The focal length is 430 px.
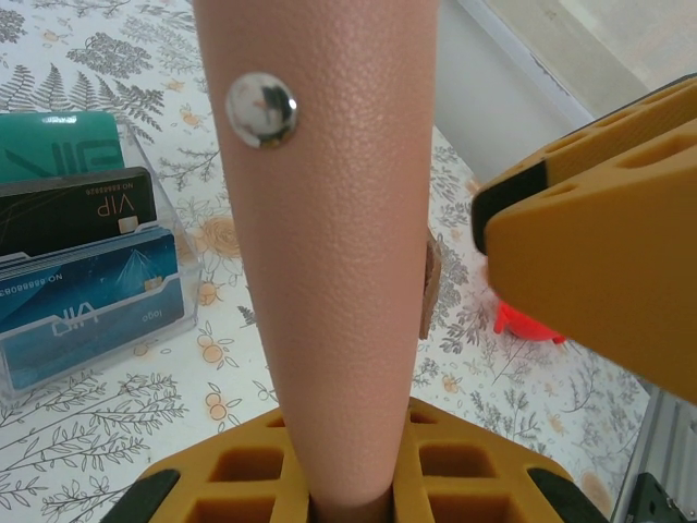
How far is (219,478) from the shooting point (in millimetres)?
63

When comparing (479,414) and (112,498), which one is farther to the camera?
(479,414)

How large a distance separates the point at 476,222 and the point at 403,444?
57 millimetres

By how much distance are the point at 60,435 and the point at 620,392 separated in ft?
1.96

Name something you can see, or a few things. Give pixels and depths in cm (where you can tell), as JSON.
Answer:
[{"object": "clear stand", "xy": [76, 262]}, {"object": "leather", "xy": [327, 272], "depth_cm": 4.5}]

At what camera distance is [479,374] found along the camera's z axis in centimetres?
40.5

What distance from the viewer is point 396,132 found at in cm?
4.3

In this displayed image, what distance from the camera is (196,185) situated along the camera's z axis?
0.34 meters

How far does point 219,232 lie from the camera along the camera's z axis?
1.084 ft

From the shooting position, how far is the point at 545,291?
0.07m

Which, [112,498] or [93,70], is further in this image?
[93,70]

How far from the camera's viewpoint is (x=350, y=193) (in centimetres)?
4.2

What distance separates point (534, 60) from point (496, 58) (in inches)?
2.58

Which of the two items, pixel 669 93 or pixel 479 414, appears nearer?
pixel 669 93

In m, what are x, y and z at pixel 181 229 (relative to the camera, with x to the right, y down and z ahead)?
(-0.117, -0.023, 0.308)

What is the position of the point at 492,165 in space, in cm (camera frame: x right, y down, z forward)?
(26.5, -17.2, 76.0)

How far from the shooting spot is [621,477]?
435 mm
